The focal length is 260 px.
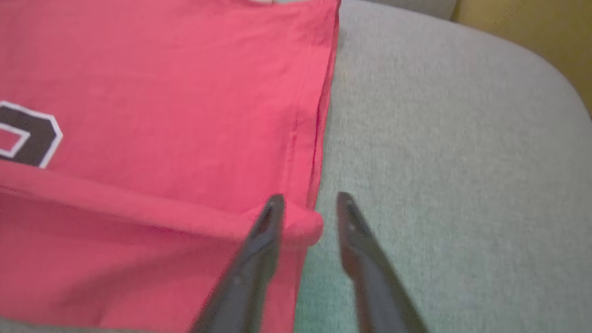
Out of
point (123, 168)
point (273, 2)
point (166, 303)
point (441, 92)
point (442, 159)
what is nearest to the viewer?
point (166, 303)

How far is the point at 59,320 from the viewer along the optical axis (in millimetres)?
117

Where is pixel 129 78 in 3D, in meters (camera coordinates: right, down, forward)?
(-0.109, -0.058, 0.176)

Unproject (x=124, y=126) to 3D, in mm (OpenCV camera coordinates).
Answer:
(-103, -24, 161)

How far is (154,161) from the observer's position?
15.3 centimetres

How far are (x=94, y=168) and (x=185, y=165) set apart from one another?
49mm

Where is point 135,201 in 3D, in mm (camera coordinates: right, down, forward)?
(-75, 17, 124)

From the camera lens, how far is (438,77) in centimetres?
20.4

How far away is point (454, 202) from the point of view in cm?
16.5

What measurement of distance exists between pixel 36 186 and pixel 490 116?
28.5cm

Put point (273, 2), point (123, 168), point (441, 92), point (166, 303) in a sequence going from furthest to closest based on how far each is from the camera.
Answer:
point (273, 2) → point (441, 92) → point (123, 168) → point (166, 303)

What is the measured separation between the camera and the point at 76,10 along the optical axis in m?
0.199

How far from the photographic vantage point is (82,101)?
16.6cm

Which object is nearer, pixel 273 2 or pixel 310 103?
pixel 310 103

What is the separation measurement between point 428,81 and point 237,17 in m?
0.157

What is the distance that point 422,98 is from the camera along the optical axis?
0.193 metres

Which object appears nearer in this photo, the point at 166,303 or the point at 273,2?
the point at 166,303

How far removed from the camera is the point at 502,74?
0.710 feet

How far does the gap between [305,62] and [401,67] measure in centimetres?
7.6

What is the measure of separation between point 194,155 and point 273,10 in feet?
0.459

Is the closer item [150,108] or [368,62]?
[150,108]

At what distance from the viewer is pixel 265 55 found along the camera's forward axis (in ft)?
0.638

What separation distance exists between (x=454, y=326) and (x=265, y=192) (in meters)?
0.132
